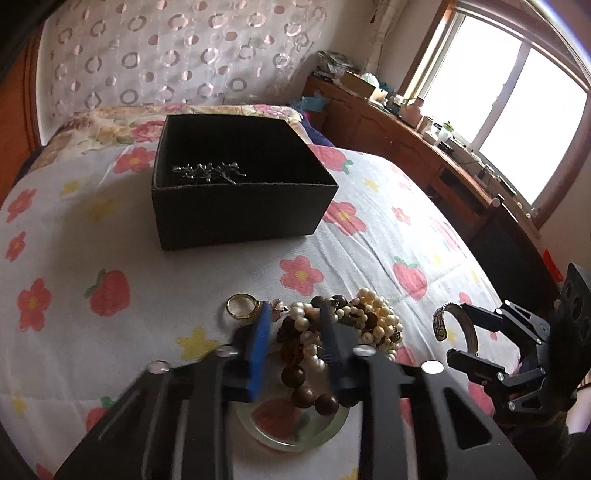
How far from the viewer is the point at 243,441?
0.089 meters

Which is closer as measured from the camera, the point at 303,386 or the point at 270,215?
the point at 303,386

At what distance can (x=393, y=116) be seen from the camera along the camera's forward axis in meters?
1.320

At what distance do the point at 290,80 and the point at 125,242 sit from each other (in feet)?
7.088

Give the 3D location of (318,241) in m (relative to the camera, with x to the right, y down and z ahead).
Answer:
(0.021, -0.008, 0.202)

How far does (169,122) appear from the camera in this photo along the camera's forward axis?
0.543 feet

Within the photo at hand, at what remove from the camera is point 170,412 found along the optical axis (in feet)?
0.165

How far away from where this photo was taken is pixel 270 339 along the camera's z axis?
0.133 meters

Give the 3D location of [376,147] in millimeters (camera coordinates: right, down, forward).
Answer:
(556, -714, 1374)

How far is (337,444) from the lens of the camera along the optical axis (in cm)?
9.9

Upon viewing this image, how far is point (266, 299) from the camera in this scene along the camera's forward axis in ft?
0.494

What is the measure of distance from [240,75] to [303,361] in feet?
6.811

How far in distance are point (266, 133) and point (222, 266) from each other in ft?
0.503

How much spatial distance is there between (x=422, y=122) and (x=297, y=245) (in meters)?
1.670

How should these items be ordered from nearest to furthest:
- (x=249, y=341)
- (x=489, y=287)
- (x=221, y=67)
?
(x=249, y=341)
(x=489, y=287)
(x=221, y=67)

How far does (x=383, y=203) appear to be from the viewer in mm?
292

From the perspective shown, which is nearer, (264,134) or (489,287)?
(264,134)
